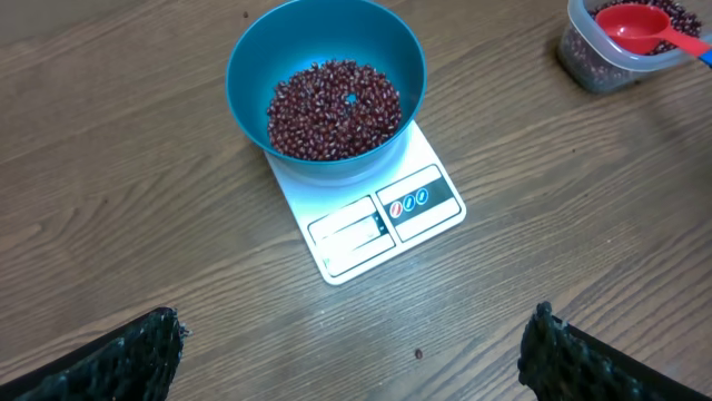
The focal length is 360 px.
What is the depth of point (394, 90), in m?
0.352
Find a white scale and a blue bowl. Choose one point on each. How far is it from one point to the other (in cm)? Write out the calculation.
White scale: pixel (369, 213), depth ~ 34.7 cm
Blue bowl: pixel (319, 31), depth ~ 35.1 cm
Gap across the image ~ 18.3 cm
Depth gap = 35.1 - 34.7 = 0.4 cm
Distance = sqrt(gap across the image**2 + depth gap**2) = sqrt(18.3**2 + 0.4**2) = 18.3 cm
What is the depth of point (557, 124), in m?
0.396
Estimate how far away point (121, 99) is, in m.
0.420
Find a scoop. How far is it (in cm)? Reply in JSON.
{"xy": [636, 23], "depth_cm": 38.3}
